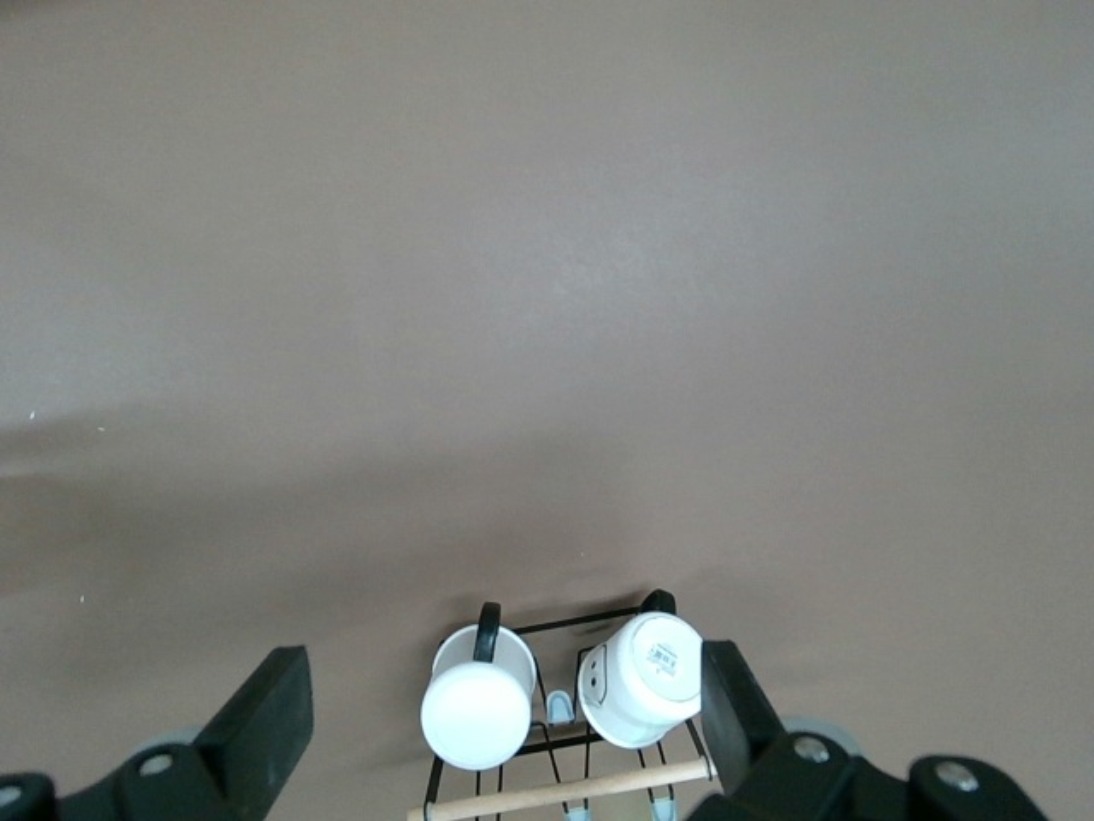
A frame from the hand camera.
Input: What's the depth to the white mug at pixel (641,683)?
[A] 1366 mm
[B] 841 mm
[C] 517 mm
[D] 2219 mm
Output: [C] 517 mm
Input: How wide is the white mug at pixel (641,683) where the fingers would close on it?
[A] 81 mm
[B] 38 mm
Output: [A] 81 mm
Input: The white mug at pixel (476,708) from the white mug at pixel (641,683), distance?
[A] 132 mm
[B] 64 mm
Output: [A] 132 mm
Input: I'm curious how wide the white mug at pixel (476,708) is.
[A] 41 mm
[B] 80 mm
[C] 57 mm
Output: [B] 80 mm
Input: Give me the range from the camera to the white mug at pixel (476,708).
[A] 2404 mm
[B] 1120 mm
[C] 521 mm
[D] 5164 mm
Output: [C] 521 mm
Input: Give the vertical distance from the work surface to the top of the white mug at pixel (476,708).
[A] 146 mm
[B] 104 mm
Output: [A] 146 mm
